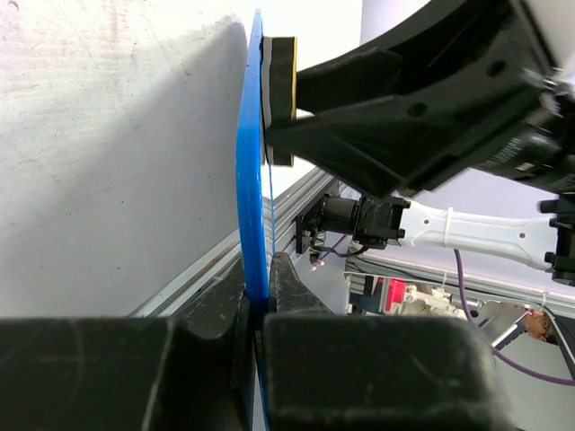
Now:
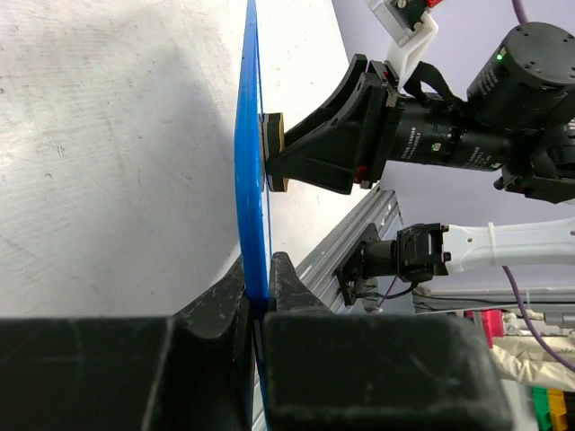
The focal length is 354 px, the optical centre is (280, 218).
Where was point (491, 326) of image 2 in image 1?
[395, 293]
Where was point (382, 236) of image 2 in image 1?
[340, 192]
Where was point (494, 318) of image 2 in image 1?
[399, 287]
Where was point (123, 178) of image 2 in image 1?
[114, 46]
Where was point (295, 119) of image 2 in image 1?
[303, 44]
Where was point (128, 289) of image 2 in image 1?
[97, 191]
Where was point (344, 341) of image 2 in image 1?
on the gripper
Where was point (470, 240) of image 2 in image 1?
[426, 221]
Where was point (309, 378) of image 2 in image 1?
on the gripper
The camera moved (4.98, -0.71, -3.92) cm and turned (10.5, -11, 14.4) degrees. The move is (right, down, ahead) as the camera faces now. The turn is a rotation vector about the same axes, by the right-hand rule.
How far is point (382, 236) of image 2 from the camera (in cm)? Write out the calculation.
Match in image 1: (340, 192)
Lens distortion: small
Corrected for the turn = (340, 192) rotated by (-10.5, 11, -14.4) degrees = (412, 233)
Shift in x = 412 - 382 = 30 px
Pixels from centre = 412 - 280 = 132 px
Depth = (focal length × move right - pixels from centre × move ahead) / shift = (354 × 4.98 - 132 × (-3.92)) / 30 = (1762.92 - (-517.44)) / 30 = 2280.36 / 30 = 76.0 cm
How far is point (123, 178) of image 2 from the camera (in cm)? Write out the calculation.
Match in image 1: (114, 46)
Lens distortion: small
Corrected for the turn = (114, 46) rotated by (-10.5, 11, -14.4) degrees = (173, 161)
Shift in x = 173 - 123 = 50 px
Pixels from centre = 173 - 280 = -107 px
Depth = (focal length × move right - pixels from centre × move ahead) / shift = (354 × 4.98 - (-107) × (-3.92)) / 50 = (1762.92 - 419.44) / 50 = 1343.48 / 50 = 26.9 cm
